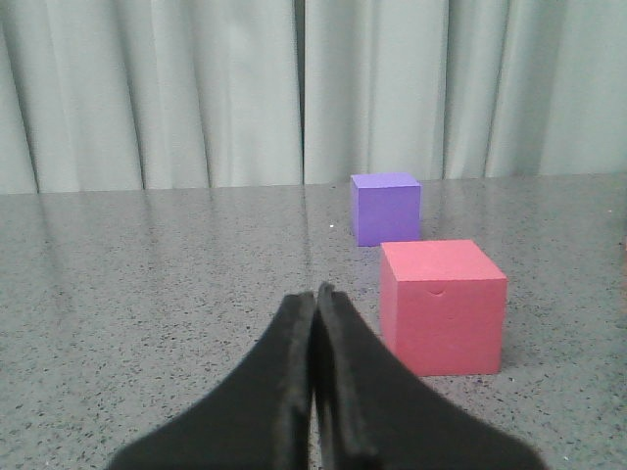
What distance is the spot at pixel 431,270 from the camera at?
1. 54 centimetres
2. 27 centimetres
2. 27 centimetres
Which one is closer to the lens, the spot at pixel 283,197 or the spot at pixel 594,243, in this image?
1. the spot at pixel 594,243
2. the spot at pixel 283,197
1. the spot at pixel 594,243
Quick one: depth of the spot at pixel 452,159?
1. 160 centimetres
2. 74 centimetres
2. 74 centimetres
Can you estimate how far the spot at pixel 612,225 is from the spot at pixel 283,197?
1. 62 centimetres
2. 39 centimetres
2. 39 centimetres
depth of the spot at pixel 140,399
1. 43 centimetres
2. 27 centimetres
2. 27 centimetres
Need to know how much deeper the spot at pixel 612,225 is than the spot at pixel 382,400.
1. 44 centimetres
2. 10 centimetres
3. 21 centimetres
1. 44 centimetres
